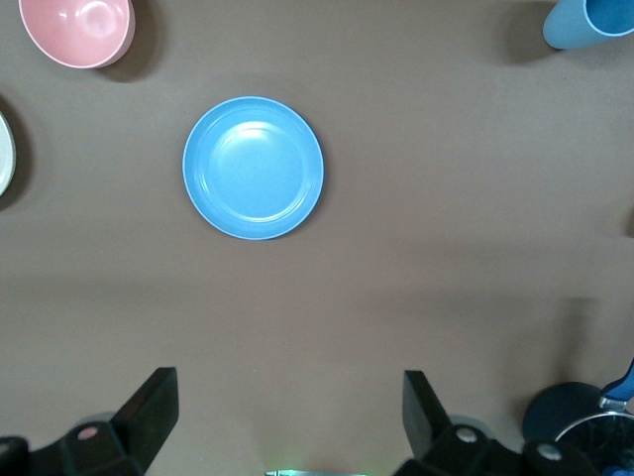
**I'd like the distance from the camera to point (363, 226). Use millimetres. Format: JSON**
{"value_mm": 575}

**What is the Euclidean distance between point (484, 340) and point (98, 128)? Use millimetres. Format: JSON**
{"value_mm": 673}

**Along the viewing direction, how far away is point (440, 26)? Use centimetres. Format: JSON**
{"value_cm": 51.2}

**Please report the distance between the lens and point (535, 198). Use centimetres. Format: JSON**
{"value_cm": 56.0}

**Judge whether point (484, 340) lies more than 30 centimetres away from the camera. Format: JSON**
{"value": true}

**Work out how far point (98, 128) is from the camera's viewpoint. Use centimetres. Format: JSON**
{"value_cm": 55.3}

